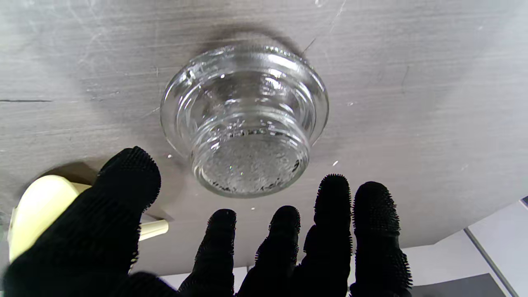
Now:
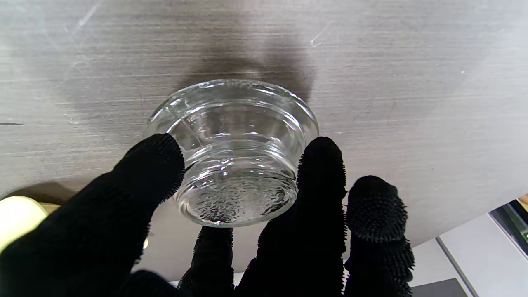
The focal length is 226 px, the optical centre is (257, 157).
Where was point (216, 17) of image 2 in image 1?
out of view
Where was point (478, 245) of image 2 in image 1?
[512, 237]
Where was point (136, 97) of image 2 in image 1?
[151, 69]
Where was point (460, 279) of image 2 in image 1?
[495, 275]
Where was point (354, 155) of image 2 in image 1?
[367, 129]
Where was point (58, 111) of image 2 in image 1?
[82, 87]
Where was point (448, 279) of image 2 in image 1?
[480, 274]
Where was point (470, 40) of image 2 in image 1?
out of view
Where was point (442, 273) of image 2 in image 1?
[473, 267]
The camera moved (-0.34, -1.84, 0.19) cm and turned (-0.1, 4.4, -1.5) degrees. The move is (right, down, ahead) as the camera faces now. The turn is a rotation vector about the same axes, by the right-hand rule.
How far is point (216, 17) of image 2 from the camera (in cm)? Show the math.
Same point in image 1: out of view, so can't triangulate
Estimated depth ≈ 8.9 cm
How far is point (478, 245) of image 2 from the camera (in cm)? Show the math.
Same point in image 1: (512, 237)
Lens distortion: too large to triangulate
Estimated depth ≈ 49.3 cm
